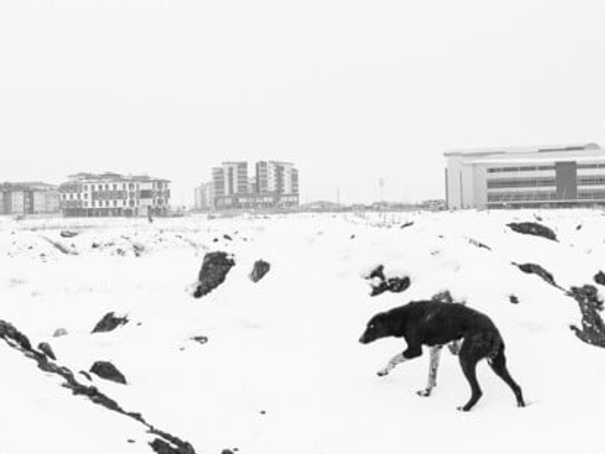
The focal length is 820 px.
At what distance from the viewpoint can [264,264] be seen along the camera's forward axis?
17.3 meters

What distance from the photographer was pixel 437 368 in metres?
12.6

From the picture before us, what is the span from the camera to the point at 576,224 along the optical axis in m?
51.1

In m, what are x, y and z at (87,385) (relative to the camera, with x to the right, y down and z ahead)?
(-2.45, 1.82, 9.57)

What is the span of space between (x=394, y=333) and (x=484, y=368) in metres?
1.59

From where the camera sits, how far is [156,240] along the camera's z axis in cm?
5584

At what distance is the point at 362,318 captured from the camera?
15032 mm

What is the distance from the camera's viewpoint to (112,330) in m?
16.3

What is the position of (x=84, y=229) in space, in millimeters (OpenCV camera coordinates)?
(-19038, 201, 73426)

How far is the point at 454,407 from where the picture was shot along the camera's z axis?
12125 millimetres

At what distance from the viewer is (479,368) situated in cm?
1321

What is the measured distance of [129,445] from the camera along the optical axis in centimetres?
741

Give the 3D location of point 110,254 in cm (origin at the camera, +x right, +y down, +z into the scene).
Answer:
(-1149, 164, 5028)

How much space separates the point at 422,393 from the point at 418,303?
1.41 meters

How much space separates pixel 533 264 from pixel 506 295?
11.6 ft
